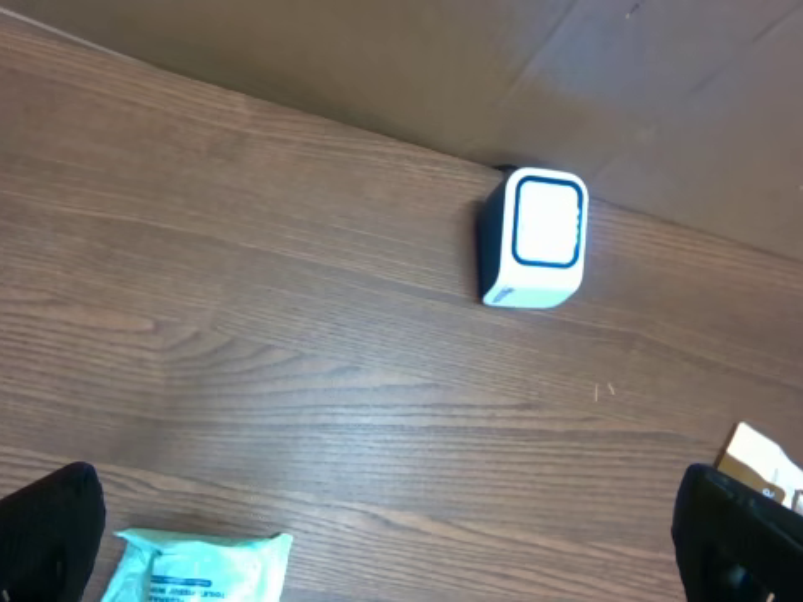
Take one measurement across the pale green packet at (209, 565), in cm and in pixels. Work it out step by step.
Physical size: about 12.4 cm
Edge pixels: (119, 565), (285, 565)
Size in the image = 285 - 119 = 166 px
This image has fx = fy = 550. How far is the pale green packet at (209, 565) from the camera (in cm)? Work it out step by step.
Depth = focal length * physical size / size in the image = 550 * 12.4 / 166 = 41.1 cm
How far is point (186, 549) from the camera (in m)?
0.408
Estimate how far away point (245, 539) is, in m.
0.439
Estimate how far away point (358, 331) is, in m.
0.521
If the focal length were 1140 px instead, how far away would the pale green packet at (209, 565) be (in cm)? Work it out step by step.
Depth = focal length * physical size / size in the image = 1140 * 12.4 / 166 = 85.2 cm
